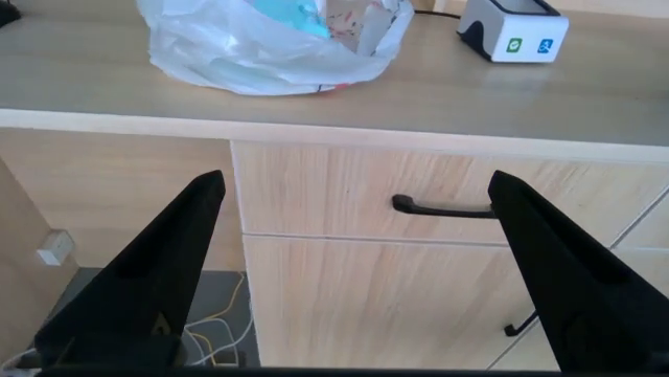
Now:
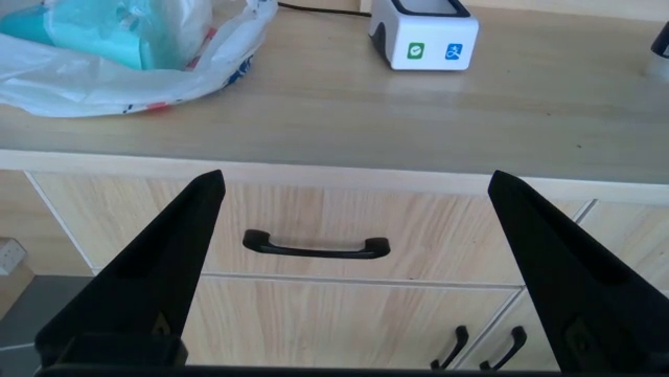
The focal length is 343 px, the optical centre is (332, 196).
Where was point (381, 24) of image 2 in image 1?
[476, 22]
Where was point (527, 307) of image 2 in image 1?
hidden
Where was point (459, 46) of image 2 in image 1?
[550, 41]
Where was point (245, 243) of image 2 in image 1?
[393, 205]
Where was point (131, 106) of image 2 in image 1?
[320, 86]
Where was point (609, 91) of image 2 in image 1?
out of view
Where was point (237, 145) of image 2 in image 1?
[405, 119]
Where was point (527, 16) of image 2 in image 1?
[578, 17]
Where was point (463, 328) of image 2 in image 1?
hidden
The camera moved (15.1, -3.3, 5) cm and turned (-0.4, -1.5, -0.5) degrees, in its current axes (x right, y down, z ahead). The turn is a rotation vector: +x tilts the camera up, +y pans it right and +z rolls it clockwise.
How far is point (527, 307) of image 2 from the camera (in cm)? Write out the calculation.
Match in image 1: hidden, so can't triangulate
Estimated depth ≈ 40.1 cm
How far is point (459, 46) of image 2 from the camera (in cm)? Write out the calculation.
Match in image 1: (550, 41)
Lens distortion: small
Corrected for the turn = (550, 41) rotated by (0.4, 1.5, 0.5) degrees = (565, 37)
Disparity in x = 565 - 459 = 106 px
Pixels from centre = 565 - 332 = 233 px
Depth = (focal length * move right - pixels from centre * move ahead) / disparity = (343 * 15.1 - 233 * 5) / 106 = (5179.3 - 1165) / 106 = 4014.3 / 106 = 37.9 cm
